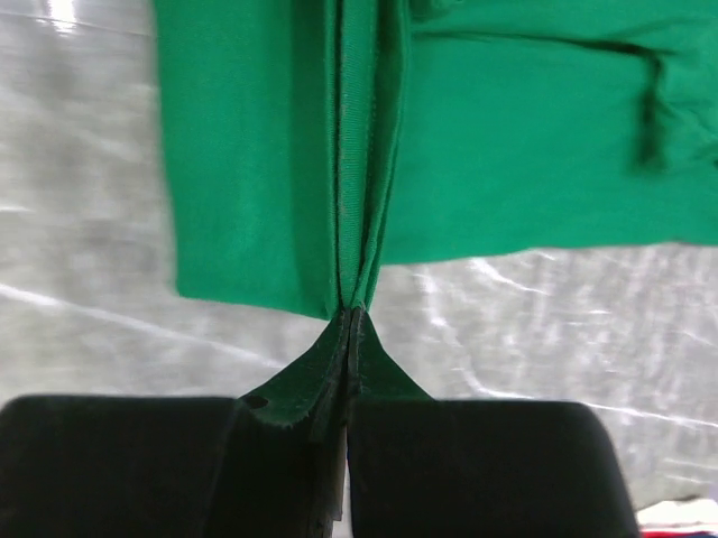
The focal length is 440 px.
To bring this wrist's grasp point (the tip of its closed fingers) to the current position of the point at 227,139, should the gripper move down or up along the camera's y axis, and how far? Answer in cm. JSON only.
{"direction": "up", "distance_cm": 7.5}

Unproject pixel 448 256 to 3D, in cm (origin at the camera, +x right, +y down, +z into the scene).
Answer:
(4.7, -0.6, 25.8)

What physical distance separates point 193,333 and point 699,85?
312 mm

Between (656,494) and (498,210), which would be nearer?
(498,210)

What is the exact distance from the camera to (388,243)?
24.2cm

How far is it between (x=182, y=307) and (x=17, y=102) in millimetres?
109

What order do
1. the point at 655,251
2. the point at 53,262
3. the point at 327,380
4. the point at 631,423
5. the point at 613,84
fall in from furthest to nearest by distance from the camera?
the point at 631,423, the point at 655,251, the point at 613,84, the point at 53,262, the point at 327,380

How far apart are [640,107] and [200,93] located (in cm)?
24.0

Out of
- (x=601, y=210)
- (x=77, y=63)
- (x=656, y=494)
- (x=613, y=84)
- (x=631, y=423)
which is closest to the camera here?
(x=77, y=63)

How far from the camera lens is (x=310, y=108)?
0.186 meters

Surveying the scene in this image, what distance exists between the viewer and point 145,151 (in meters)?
0.195

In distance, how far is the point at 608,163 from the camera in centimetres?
26.5

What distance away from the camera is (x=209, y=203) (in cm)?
20.4

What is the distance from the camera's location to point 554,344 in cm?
31.0

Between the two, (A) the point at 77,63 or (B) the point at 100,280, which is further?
(B) the point at 100,280

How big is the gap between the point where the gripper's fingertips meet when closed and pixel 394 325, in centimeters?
11.8

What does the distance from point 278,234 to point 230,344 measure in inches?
2.84

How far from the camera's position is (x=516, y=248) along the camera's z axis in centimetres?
27.1

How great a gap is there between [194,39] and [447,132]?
0.411 ft

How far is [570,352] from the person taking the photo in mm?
318

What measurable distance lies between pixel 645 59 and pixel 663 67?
1.2 centimetres

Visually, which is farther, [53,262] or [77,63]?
[53,262]

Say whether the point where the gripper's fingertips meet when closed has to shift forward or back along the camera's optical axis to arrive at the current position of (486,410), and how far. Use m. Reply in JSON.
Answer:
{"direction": "back", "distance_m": 0.116}

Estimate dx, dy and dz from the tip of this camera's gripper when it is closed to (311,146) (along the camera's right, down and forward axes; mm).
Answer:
(-19, -70, 40)

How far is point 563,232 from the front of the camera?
0.911ft

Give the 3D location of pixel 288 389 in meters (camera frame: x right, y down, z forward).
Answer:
(-0.015, 0.023, 0.083)

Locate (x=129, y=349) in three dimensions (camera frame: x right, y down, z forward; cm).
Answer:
(-12.0, 4.2, 22.1)
